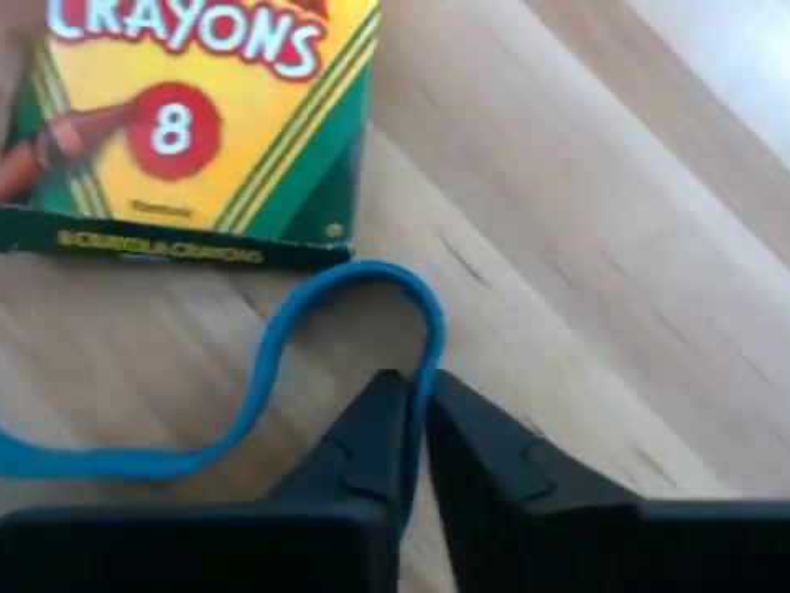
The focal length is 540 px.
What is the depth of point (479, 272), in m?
0.104
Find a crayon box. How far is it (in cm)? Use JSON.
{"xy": [186, 134], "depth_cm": 9.1}
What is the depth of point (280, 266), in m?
0.095
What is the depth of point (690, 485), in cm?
10.2
